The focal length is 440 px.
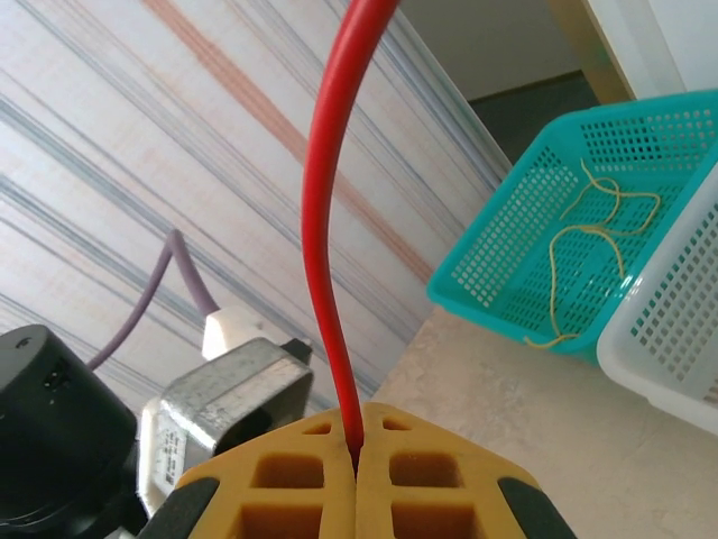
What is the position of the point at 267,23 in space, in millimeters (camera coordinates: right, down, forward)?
(-129, -355, 639)

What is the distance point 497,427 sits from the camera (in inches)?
20.90

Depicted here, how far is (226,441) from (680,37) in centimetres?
69.6

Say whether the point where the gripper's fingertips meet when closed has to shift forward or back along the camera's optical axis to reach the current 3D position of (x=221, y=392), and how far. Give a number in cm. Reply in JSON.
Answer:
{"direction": "forward", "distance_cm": 2.8}

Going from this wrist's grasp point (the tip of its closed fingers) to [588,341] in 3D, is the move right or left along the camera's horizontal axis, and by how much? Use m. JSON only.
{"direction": "right", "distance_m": 0.210}

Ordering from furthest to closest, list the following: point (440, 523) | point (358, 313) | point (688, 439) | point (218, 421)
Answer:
1. point (358, 313)
2. point (688, 439)
3. point (218, 421)
4. point (440, 523)

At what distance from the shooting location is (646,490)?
0.389 meters

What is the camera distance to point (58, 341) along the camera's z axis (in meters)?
0.174

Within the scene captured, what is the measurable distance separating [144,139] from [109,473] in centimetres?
51.7

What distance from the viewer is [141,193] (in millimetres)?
594

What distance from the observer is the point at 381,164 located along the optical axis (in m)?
0.754

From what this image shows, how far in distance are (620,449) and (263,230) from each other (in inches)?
20.72

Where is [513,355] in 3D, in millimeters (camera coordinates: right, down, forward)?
(207, 117, 581)

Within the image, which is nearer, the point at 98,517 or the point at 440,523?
the point at 440,523

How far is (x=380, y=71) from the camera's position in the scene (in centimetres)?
72.6

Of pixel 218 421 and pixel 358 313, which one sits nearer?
pixel 218 421

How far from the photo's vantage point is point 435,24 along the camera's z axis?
2.680 m

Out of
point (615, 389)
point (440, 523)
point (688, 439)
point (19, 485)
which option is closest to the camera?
point (440, 523)

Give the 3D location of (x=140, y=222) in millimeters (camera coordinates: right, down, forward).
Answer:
(-293, -60, 598)

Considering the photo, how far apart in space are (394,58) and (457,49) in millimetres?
2338

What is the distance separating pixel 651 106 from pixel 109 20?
686 mm

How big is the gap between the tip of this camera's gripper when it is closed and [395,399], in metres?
0.616

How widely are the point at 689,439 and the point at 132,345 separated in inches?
25.58

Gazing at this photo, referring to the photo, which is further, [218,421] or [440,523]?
[218,421]

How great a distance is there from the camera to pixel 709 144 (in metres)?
0.516

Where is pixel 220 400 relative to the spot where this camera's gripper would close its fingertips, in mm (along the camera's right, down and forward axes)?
(-38, 2, 26)

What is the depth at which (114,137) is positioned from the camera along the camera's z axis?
1.874 ft
